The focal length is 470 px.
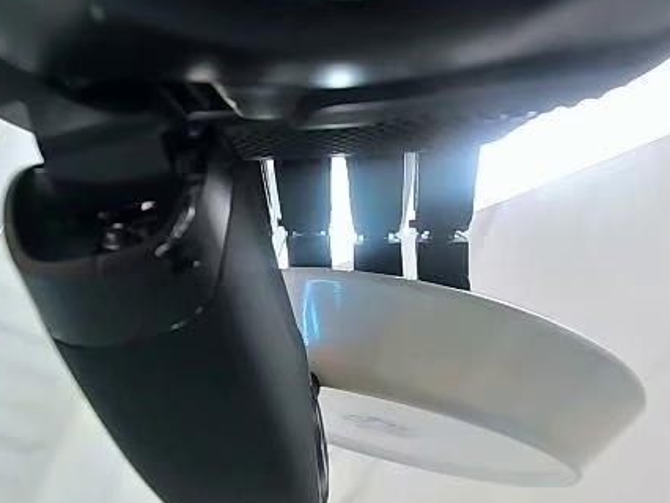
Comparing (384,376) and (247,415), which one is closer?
(247,415)

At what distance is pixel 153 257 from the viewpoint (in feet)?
0.216

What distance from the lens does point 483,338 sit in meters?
0.117

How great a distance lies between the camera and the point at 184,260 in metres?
0.067

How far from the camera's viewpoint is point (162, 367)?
0.075 m

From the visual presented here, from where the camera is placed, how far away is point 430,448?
157mm

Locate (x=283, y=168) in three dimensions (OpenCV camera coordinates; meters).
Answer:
(-0.013, -0.021, 0.122)

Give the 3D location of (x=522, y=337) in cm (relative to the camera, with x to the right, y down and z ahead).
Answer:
(4.7, 2.2, 12.2)

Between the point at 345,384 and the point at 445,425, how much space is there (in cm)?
2.8

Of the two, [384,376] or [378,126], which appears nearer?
[378,126]

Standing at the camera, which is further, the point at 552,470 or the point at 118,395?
the point at 552,470

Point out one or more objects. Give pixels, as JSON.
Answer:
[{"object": "white dish", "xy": [466, 387]}]

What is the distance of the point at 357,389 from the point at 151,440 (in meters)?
0.053

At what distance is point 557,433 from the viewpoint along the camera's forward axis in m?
0.126

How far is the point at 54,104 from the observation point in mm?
60

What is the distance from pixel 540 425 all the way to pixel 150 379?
0.099 metres

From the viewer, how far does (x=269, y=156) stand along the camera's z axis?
79 millimetres
